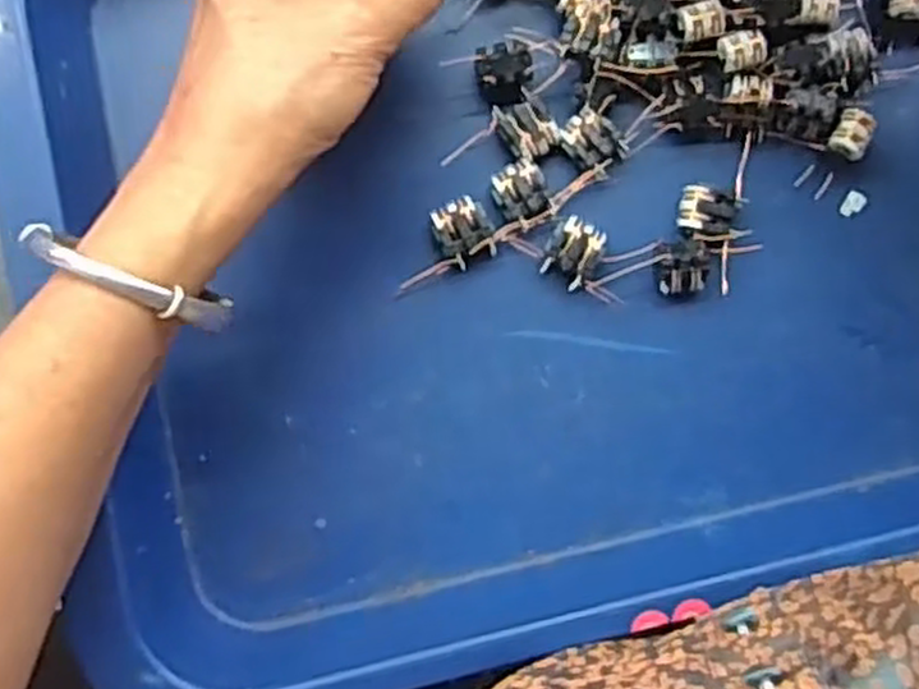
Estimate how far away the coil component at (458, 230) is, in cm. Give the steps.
Edge pixels: (461, 197), (461, 272)
Real size ≈ 2.8 cm
Apparent size = 272 − 197 = 75 px
Focal length ≈ 980 px
Distance from the camera = focal length × real size ÷ apparent size = 980 × 2.8 ÷ 75 = 36.6 cm
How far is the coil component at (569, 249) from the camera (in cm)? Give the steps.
Edge pixels: (595, 226), (563, 289)
Real size ≈ 2.7 cm
Apparent size = √((595 − 563)² + (289 − 226)²) = 71 px
Distance from the camera = focal length × real size ÷ apparent size = 980 × 2.7 ÷ 71 = 37.3 cm
